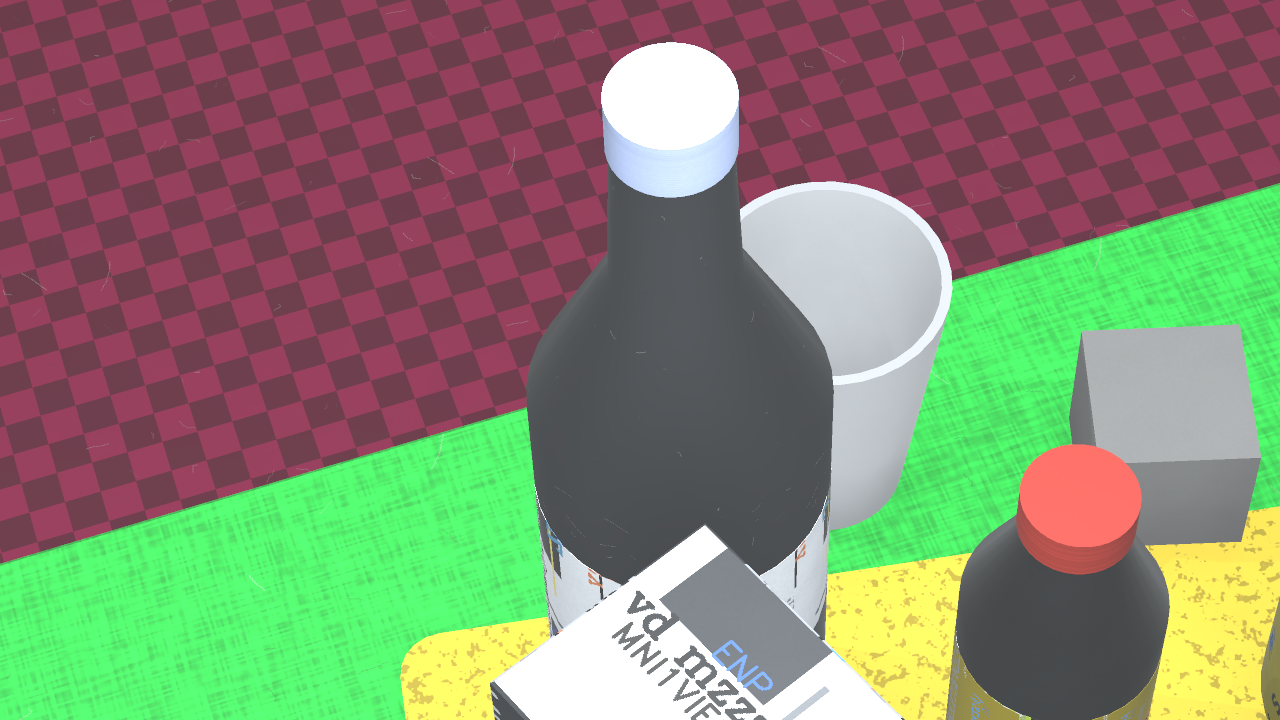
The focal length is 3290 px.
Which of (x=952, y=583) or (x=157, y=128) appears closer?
(x=952, y=583)

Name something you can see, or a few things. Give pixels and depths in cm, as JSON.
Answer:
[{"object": "cube", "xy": [1173, 425], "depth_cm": 96.6}]

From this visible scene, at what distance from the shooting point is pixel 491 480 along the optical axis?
102.1cm

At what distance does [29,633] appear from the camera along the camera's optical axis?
99.5cm

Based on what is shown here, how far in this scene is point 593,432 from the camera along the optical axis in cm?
78.6

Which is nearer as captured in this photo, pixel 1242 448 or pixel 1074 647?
pixel 1074 647

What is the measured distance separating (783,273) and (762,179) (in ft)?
3.862

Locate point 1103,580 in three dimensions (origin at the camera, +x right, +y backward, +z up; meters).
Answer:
(0.116, -0.821, -0.055)

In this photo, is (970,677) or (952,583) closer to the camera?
(970,677)

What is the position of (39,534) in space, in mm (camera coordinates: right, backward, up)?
(-369, -2020, -107)

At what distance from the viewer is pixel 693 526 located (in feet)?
2.602

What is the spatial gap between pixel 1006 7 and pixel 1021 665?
4.723ft

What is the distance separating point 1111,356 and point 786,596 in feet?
0.602

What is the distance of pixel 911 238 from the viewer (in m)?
0.958

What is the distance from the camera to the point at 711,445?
780mm

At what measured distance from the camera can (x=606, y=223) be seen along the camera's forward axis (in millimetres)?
2141

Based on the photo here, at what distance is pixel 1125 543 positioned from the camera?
811 millimetres

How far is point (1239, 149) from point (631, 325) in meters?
1.457
